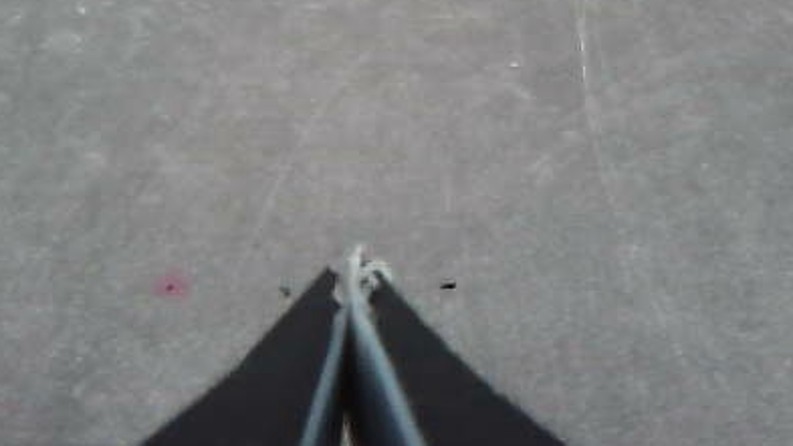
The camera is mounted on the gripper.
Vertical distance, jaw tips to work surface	11.6 centimetres
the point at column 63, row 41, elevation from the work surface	0.0 centimetres
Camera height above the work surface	21.3 centimetres
